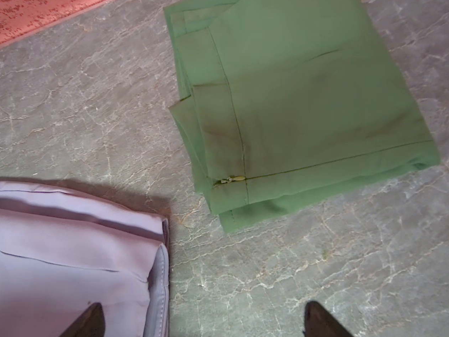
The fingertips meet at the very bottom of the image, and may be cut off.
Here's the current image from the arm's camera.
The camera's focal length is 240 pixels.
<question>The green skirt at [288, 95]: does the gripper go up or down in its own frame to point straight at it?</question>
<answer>You'd move up.</answer>
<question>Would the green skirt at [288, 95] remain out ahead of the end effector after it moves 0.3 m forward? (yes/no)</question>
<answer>No.</answer>
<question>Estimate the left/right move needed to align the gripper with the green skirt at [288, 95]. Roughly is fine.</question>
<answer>3 in to the right, roughly.</answer>
